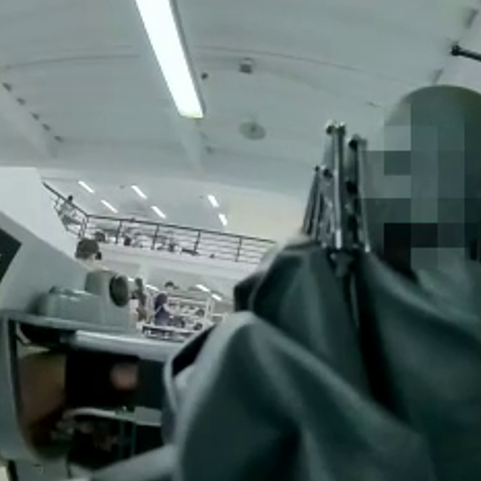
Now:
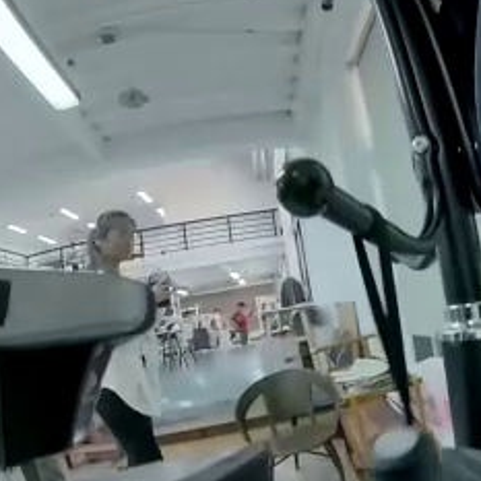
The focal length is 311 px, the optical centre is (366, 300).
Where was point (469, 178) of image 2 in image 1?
out of view
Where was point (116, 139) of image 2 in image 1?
[218, 154]
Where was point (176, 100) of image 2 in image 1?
[285, 140]
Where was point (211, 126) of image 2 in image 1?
[306, 172]
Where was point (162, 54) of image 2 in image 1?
[287, 99]
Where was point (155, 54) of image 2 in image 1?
[282, 97]
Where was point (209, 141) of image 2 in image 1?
[301, 184]
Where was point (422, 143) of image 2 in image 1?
out of view
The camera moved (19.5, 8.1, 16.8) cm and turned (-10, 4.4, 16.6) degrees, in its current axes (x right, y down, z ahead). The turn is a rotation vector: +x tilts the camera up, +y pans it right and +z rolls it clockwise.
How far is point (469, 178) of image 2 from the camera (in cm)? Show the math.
Match in image 1: out of view, so can't triangulate
Depth by eye ≈ 19.8 cm
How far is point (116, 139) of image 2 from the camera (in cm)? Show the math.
Match in image 1: (218, 154)
Lens distortion: too large to triangulate
Depth by eye ≈ 223.9 cm
